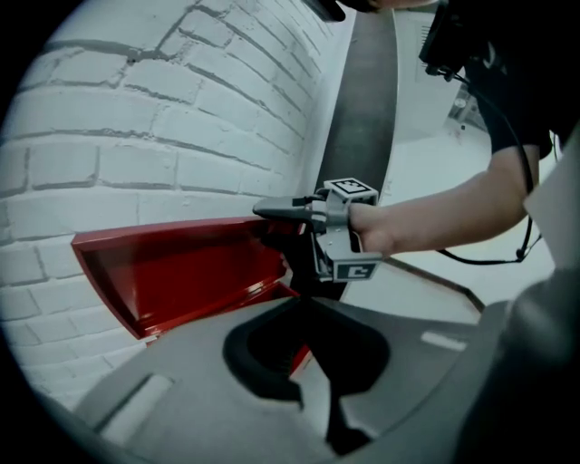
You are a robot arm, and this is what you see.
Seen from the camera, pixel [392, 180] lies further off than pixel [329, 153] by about 190.5 centimeters.
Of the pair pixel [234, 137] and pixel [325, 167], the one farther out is pixel [325, 167].
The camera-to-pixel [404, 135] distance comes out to 197.0 centimeters.
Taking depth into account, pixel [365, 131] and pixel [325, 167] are 15.7 centimeters apart.
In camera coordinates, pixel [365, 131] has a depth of 31.0 centimeters.
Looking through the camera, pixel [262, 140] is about 26.0 centimeters away.
